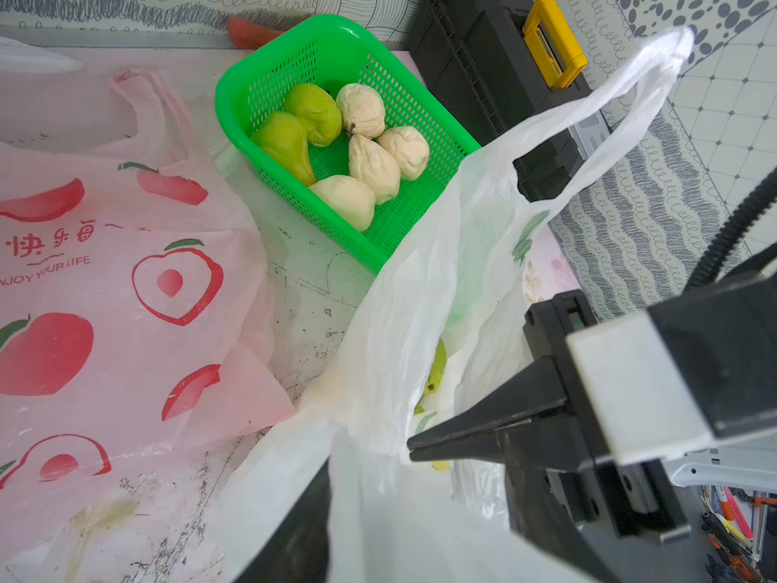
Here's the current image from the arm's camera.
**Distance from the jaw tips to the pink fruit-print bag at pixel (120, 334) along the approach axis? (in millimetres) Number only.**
139

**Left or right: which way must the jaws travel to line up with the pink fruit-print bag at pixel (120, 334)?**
left

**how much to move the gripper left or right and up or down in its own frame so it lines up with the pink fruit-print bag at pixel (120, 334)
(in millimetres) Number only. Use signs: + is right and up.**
[-227, -54]

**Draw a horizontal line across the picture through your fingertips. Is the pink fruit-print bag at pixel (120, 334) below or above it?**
above

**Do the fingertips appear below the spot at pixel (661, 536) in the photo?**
no

